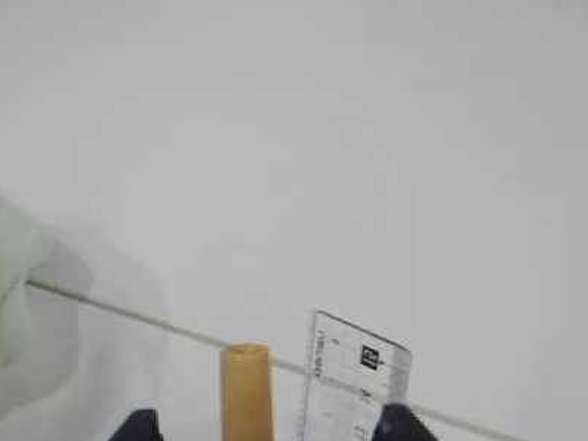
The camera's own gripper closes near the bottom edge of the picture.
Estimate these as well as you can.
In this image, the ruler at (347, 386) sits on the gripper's right.
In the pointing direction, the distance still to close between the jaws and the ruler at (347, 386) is 6 centimeters.
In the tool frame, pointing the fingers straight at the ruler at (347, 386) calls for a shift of 2 centimeters right and 3 centimeters down.
